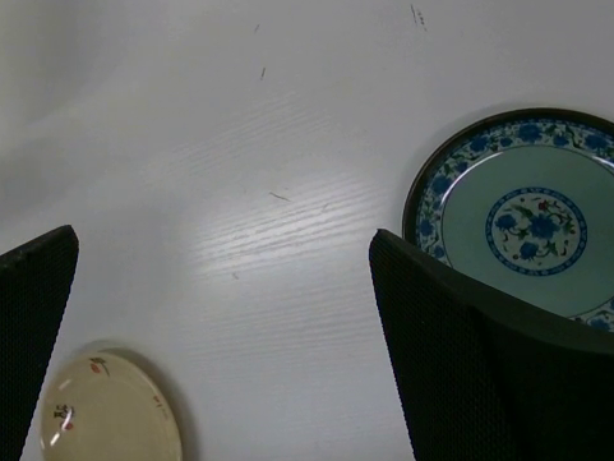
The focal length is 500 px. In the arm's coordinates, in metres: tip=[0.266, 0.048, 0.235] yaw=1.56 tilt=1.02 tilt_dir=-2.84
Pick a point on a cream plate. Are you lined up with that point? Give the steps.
Cream plate: at (109, 433)
Where the gripper would land if lowered vertically: (379, 224)
Error right in the picture ≈ -0.233 m
Error up in the picture ≈ -0.183 m
Picture right, in the arm's axes = (cos(yaw), sin(yaw)) = (cos(1.56), sin(1.56)) = (0.011, 1.000)
Picture up, in the arm's axes = (-sin(yaw), cos(yaw)) = (-1.000, 0.011)
Move = error right × picture right + error up × picture up = -0.233 × (0.011, 1.000) + (-0.183) × (-1.000, 0.011) = (0.180, -0.235) m
Target = tip + move = (0.266, 0.048) + (0.180, -0.235) = (0.446, -0.187) m
Distance to move = √(0.180² + (-0.235)²) = 0.296 m
Lined up (within 0.02 m)? 0.296 ≥ 0.02, so no
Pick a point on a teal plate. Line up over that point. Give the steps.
Teal plate: at (524, 203)
Where the gripper would land if lowered vertically: (379, 224)
Error right in the picture ≈ 0.088 m
Error up in the picture ≈ 0.014 m
Picture right, in the arm's axes = (cos(yaw), sin(yaw)) = (cos(1.56), sin(1.56)) = (0.011, 1.000)
Picture up, in the arm's axes = (-sin(yaw), cos(yaw)) = (-1.000, 0.011)
Move = error right × picture right + error up × picture up = 0.088 × (0.011, 1.000) + 0.014 × (-1.000, 0.011) = (-0.013, 0.088) m
Target = tip + move = (0.266, 0.048) + (-0.013, 0.088) = (0.253, 0.136) m
Distance to move = √((-0.013)² + 0.088²) = 0.089 m
Lined up before the move (within 0.02 m)? 0.089 ≥ 0.02, so no
